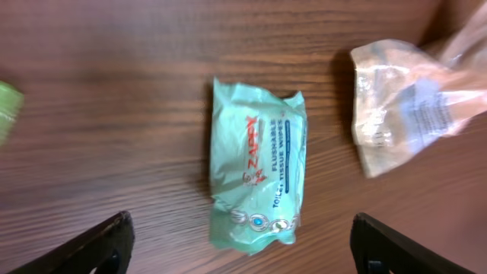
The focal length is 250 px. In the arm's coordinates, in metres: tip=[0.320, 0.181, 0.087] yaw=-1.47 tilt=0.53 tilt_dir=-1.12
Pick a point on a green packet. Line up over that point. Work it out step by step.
Green packet: at (257, 160)
Going straight down, the gripper lands at: (178, 155)
Error right in the picture ~ 0.041 m
Error up in the picture ~ 0.003 m
Picture right, in the arm's axes = (cos(yaw), sin(yaw)) = (cos(-1.47), sin(-1.47)) = (0.101, -0.995)
Picture up, in the arm's axes = (-sin(yaw), cos(yaw)) = (0.995, 0.101)
Move = error right * picture right + error up * picture up = 0.041 * (0.101, -0.995) + 0.003 * (0.995, 0.101) = (0.007, -0.040) m
Goal = tip + move = (0.320, 0.181) + (0.007, -0.040) = (0.327, 0.141) m
Length of the move = sqrt(0.007**2 + (-0.040)**2) = 0.041 m
Lined up already (within 0.02 m)? 0.041 >= 0.02, so no
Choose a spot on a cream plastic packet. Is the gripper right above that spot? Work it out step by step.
Cream plastic packet: at (421, 94)
Going straight down, the gripper lands at: (178, 155)
Error right in the picture ~ 0.196 m
Error up in the picture ~ 0.040 m
Picture right, in the arm's axes = (cos(yaw), sin(yaw)) = (cos(-1.47), sin(-1.47)) = (0.101, -0.995)
Picture up, in the arm's axes = (-sin(yaw), cos(yaw)) = (0.995, 0.101)
Move = error right * picture right + error up * picture up = 0.196 * (0.101, -0.995) + 0.040 * (0.995, 0.101) = (0.060, -0.191) m
Goal = tip + move = (0.320, 0.181) + (0.060, -0.191) = (0.380, -0.010) m
Length of the move = sqrt(0.060**2 + (-0.191)**2) = 0.200 m
Lined up (within 0.02 m)? 0.200 >= 0.02, so no
